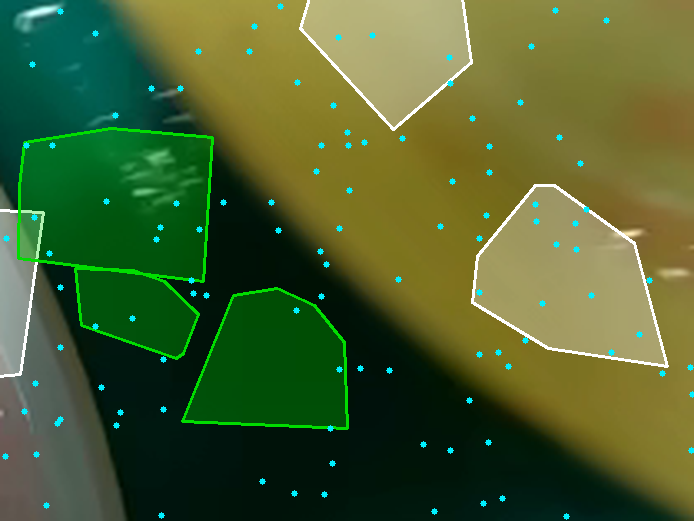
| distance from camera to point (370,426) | 9.4 cm |
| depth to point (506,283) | 9.2 cm |
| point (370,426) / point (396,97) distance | 2.8 cm |
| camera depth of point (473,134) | 9.0 cm |
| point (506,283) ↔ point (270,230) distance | 1.9 cm |
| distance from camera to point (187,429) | 9.3 cm |
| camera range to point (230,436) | 9.4 cm |
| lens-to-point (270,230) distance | 9.1 cm |
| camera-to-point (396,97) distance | 8.9 cm |
